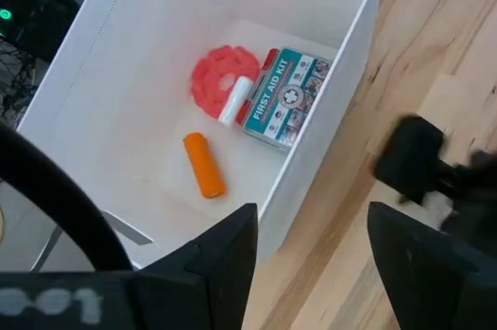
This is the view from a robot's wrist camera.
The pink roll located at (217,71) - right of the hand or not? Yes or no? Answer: No.
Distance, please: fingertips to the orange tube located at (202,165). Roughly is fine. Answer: Roughly 39 centimeters.
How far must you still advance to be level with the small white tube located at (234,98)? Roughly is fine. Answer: Roughly 36 centimeters.
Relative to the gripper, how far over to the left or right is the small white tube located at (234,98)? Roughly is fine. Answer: Left by 9 centimeters.
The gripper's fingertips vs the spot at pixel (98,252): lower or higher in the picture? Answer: Higher.
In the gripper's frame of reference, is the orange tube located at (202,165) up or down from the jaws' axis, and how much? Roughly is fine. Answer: Down by 11 centimeters.
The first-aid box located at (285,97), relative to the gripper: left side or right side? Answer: Left.
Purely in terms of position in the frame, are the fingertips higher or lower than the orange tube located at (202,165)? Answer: Lower.
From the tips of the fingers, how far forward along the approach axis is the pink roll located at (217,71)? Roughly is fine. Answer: Roughly 42 centimeters.
